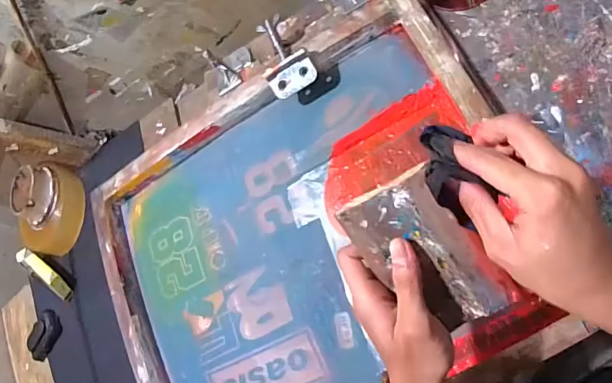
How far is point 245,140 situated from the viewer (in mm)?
651

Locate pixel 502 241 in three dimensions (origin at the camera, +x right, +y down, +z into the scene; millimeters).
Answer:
(117, 32, 277)

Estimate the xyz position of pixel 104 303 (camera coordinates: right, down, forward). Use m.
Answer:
(-0.322, 0.178, 0.706)

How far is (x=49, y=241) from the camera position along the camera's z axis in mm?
758

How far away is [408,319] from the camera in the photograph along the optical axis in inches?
12.76

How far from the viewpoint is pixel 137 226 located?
711 millimetres

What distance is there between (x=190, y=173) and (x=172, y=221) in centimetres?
7.3

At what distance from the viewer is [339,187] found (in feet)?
1.863

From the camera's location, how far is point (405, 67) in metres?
0.574

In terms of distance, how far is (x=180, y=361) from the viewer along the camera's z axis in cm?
62.6

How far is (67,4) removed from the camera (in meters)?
0.561

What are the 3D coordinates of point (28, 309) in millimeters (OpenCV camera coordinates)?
(-546, 232, 812)

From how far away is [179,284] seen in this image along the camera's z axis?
0.650 m

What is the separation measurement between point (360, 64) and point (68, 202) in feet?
1.749
